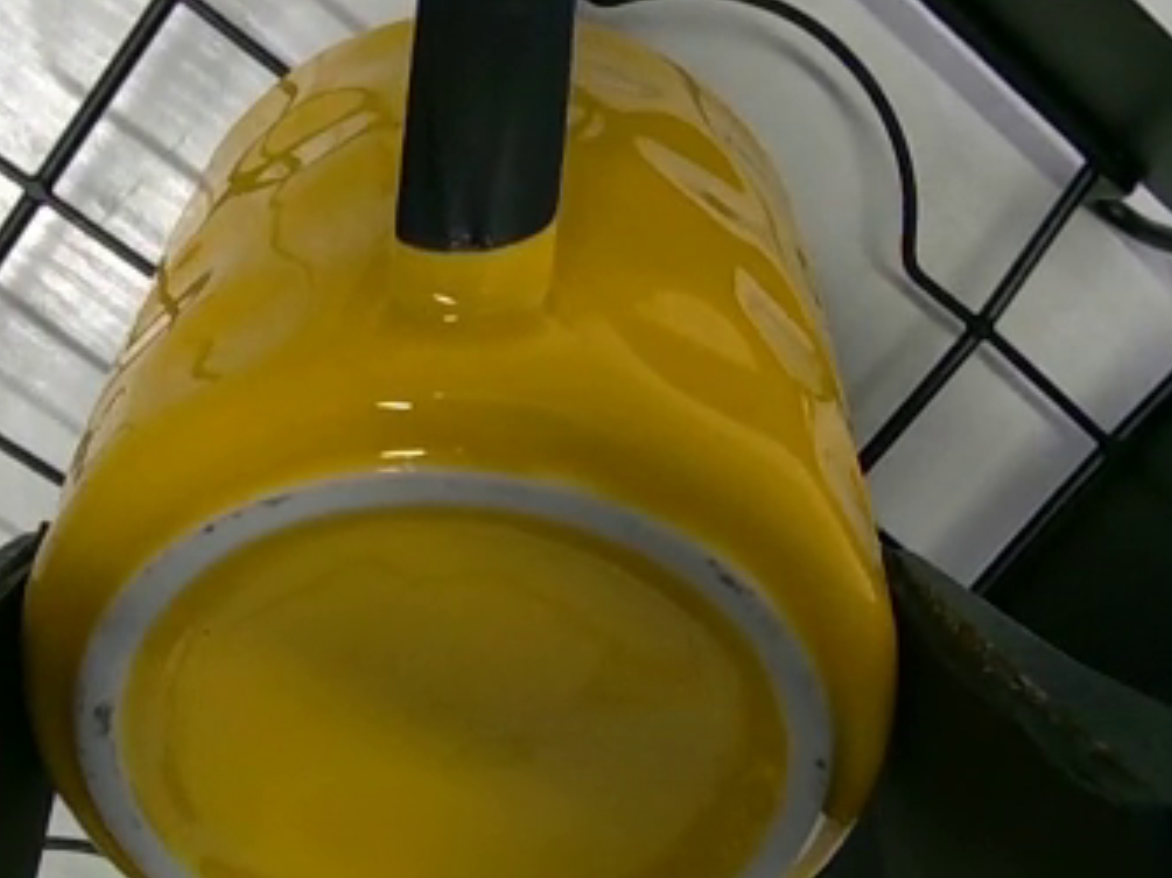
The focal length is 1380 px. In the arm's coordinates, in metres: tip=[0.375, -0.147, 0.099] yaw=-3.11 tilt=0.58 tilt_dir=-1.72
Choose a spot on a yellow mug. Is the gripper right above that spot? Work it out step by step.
Yellow mug: pixel (467, 617)
Where the gripper would land: (476, 573)
Offset right in the image ≈ -0.003 m
Offset up in the image ≈ 0.013 m (measured in the arm's xy plane; from this camera angle, the point appears below the landing spot)
Image right, in the arm's axes = (cos(yaw), sin(yaw)) = (cos(-3.11), sin(-3.11)) = (-1.000, -0.032)
Image up, in the arm's axes = (-sin(yaw), cos(yaw)) = (0.032, -1.000)
Move = offset right × image right + offset up × image up = -0.003 × (-1.000, -0.032) + 0.013 × (0.032, -1.000) = (0.003, -0.013) m
Goal = tip + move = (0.375, -0.147) + (0.003, -0.013) = (0.378, -0.160) m
Length of the move = √(0.003² + (-0.013)²) = 0.013 m
Lined up (within 0.02 m)? 0.013 < 0.02, so yes
